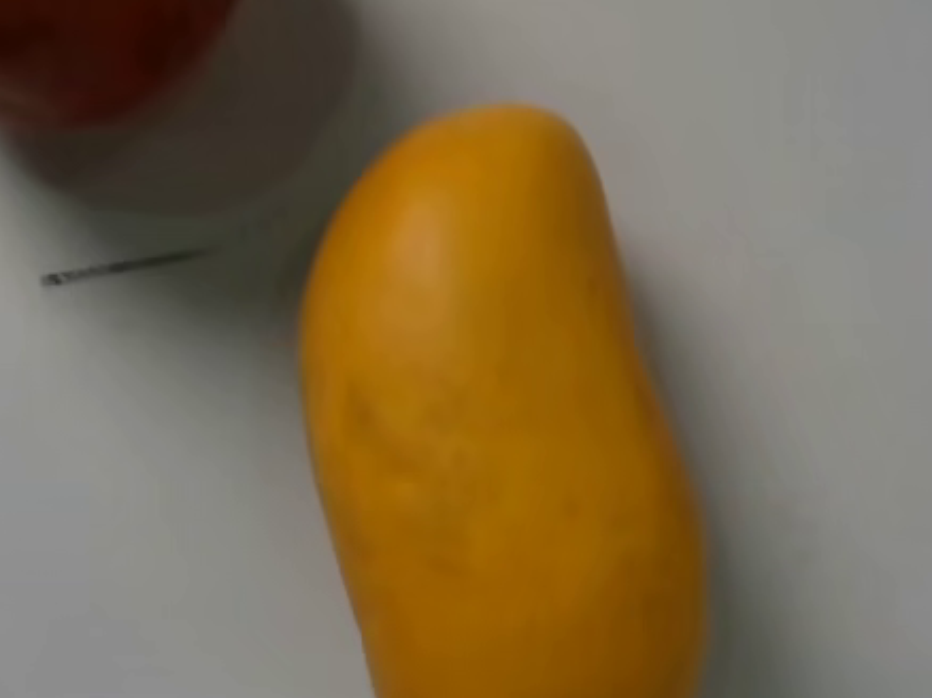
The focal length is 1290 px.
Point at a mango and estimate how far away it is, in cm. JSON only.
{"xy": [501, 473], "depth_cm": 20.4}
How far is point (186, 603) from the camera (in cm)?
26.4
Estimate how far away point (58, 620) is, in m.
0.265
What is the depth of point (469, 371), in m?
0.206
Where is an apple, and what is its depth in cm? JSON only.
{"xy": [11, 20], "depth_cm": 19.3}
